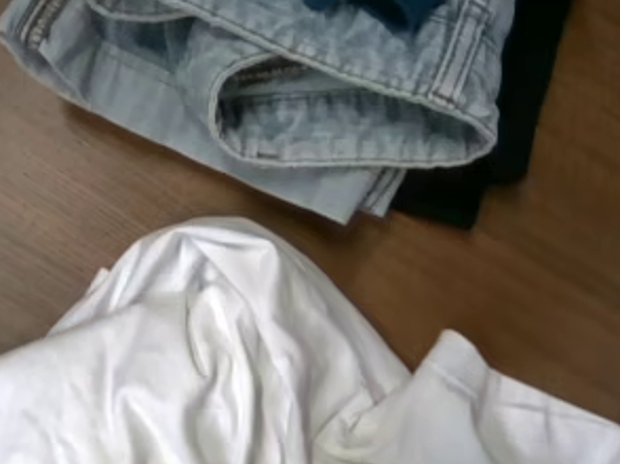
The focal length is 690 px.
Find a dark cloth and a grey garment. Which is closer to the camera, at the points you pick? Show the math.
Dark cloth: pixel (439, 195), depth ~ 35.5 cm
Grey garment: pixel (157, 26), depth ~ 31.7 cm
Compare the depths: 31.7 < 35.5
Closer to the camera: grey garment
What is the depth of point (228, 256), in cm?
31.2
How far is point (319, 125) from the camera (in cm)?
31.7
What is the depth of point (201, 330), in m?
0.312
